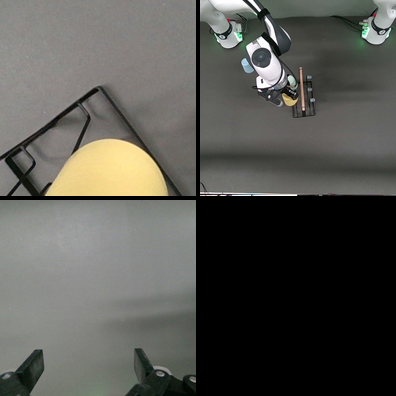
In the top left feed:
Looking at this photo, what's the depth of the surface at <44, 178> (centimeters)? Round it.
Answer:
37 centimeters
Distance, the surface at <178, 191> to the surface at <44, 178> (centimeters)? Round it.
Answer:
15 centimeters
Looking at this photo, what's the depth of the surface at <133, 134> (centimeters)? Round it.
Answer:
34 centimeters
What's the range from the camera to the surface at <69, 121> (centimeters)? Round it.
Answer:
35 centimeters
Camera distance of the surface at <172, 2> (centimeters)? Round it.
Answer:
32 centimeters
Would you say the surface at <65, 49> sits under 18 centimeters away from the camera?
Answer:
No
